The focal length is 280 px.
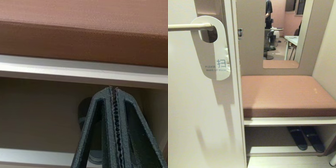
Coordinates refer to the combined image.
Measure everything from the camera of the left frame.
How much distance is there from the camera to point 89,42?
62.5 cm

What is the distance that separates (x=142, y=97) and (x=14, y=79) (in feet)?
1.681

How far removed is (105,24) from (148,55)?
0.122m

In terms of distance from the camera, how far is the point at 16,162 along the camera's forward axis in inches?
33.52

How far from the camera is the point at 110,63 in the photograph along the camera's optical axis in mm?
655

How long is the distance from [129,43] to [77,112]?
45.3cm

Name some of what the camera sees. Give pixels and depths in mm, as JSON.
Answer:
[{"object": "bench cushion", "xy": [32, 4], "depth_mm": 652}]

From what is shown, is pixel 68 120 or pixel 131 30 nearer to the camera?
pixel 131 30

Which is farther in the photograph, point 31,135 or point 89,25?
point 31,135

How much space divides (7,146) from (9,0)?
46.6 cm

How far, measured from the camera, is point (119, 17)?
63.4cm

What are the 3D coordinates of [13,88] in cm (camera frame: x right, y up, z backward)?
(-27.3, -2.1, -108.3)

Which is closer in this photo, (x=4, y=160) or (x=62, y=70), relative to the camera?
(x=62, y=70)

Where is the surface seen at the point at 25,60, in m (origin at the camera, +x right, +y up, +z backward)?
(-0.134, 0.051, -0.643)

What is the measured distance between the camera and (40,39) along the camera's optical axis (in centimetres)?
62.4

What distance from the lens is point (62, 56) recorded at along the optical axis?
0.649 metres

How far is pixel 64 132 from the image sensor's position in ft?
3.099

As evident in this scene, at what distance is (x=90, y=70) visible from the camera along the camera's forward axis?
634mm
